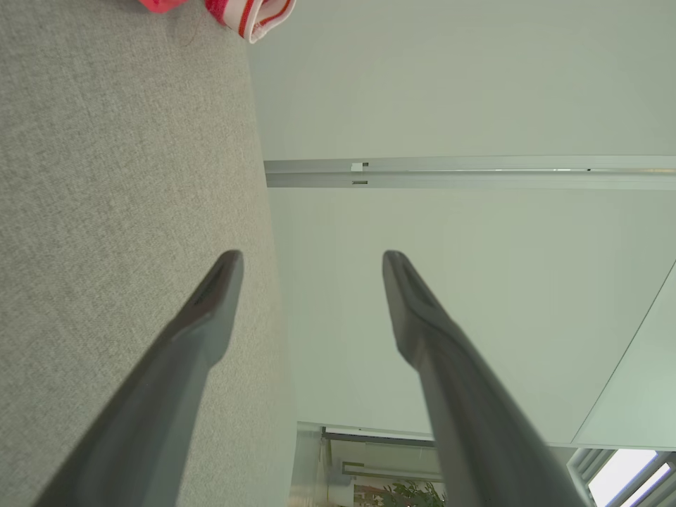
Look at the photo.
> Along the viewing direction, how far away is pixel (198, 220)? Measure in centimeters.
Around 23.9 centimeters
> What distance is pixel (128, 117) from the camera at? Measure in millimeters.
Around 163 millimeters
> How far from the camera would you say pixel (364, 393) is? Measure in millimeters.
Around 1232 millimeters
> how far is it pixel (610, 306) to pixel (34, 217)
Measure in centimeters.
Around 118.6 centimeters
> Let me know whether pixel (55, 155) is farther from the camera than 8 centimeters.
Yep
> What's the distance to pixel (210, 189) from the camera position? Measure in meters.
Around 0.257 meters
